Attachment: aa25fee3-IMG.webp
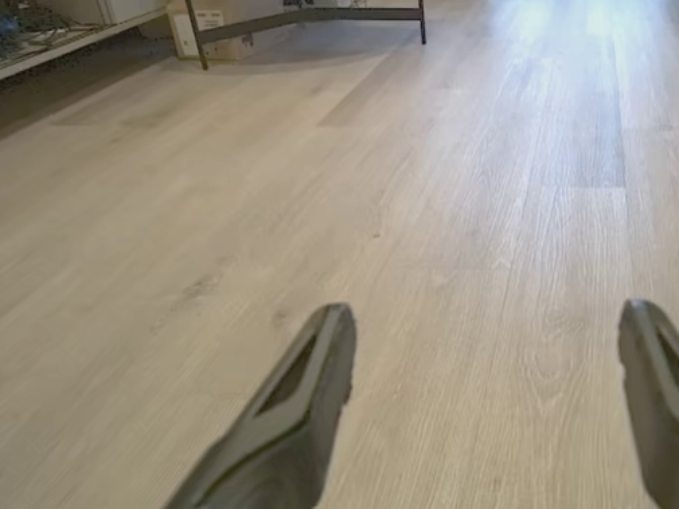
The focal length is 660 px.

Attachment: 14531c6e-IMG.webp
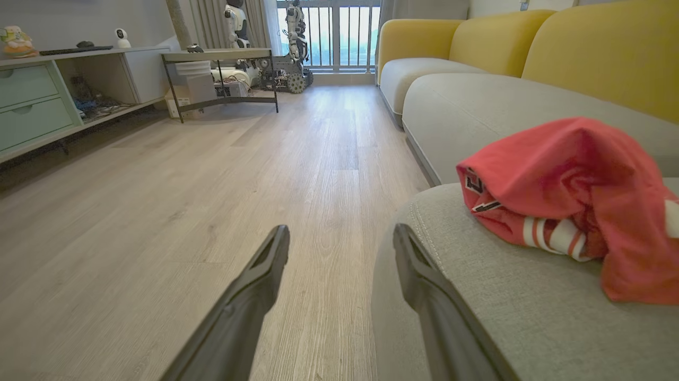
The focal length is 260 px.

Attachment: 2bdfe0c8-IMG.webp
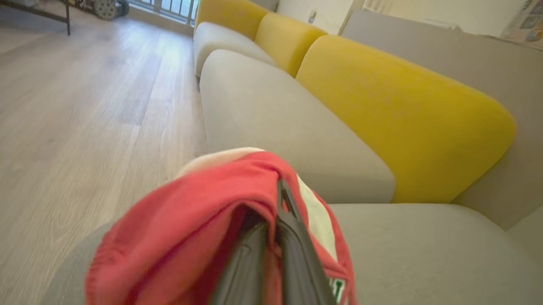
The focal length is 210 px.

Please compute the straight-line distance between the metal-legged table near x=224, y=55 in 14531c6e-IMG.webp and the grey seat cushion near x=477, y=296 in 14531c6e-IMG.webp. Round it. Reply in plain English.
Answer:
Taking depth into account, the metal-legged table near x=224, y=55 in 14531c6e-IMG.webp and the grey seat cushion near x=477, y=296 in 14531c6e-IMG.webp are 196 centimeters apart.
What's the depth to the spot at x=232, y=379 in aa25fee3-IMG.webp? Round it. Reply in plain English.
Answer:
The range from the camera to the spot at x=232, y=379 in aa25fee3-IMG.webp is 89 centimeters.
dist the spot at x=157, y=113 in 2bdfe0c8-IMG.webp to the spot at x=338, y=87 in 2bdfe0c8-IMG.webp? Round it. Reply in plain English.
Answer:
The spot at x=338, y=87 in 2bdfe0c8-IMG.webp lies at a distance from the spot at x=157, y=113 in 2bdfe0c8-IMG.webp of about 93 centimeters.
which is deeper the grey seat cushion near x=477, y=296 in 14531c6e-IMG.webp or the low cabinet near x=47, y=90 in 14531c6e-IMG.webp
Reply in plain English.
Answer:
Given the grey seat cushion near x=477, y=296 in 14531c6e-IMG.webp and the low cabinet near x=47, y=90 in 14531c6e-IMG.webp, the farther one from the lens is the low cabinet.
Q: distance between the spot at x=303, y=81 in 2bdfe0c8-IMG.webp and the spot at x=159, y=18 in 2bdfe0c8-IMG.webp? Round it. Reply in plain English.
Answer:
The distance from the spot at x=303, y=81 in 2bdfe0c8-IMG.webp to the spot at x=159, y=18 in 2bdfe0c8-IMG.webp is 246 centimeters.
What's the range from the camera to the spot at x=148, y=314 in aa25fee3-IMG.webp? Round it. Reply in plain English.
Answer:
The estimated depth of the spot at x=148, y=314 in aa25fee3-IMG.webp from the camera is 105 centimeters.
